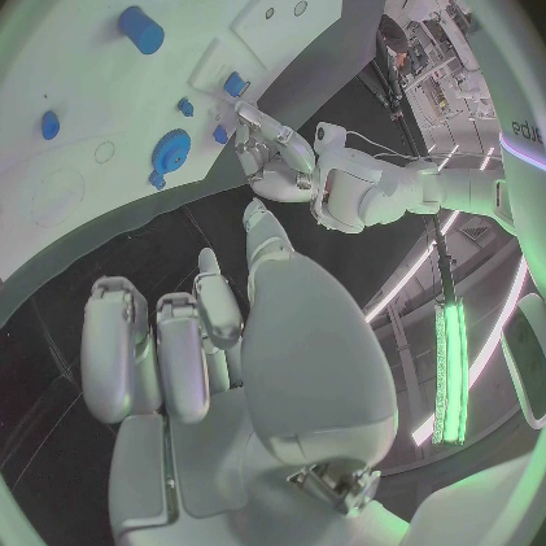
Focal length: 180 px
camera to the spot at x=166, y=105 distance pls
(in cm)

14.1

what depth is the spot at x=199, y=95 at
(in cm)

16.6

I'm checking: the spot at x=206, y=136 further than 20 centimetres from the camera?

Yes.

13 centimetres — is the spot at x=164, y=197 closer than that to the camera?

No.

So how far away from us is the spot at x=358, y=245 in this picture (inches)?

41.7

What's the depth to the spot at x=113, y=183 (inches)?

6.0

